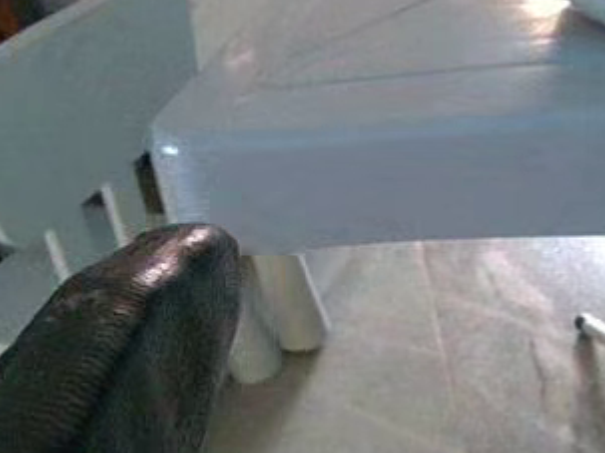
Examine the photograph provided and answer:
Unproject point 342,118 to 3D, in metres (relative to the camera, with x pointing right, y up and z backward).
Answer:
(0.013, 0.034, -0.256)

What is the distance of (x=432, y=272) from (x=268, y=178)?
1121 millimetres

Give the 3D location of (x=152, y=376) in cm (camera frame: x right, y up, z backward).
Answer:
(-1.3, -1.3, -7.6)

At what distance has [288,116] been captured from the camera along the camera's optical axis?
268 millimetres

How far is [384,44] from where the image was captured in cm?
29.9

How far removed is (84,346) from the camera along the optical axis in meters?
0.071

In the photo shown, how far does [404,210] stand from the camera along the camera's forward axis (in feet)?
0.833

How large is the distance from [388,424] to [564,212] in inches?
36.70

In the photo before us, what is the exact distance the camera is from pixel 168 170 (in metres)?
0.282

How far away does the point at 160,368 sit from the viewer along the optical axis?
0.256ft

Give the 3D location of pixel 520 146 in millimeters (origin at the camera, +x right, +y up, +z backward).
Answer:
(63, 23, -229)

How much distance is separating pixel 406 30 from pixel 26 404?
10.29 inches

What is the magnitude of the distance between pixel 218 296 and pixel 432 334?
3.847ft

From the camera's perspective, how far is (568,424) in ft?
3.379

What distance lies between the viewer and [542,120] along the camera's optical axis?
0.738 feet

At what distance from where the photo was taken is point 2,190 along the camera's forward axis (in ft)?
2.732
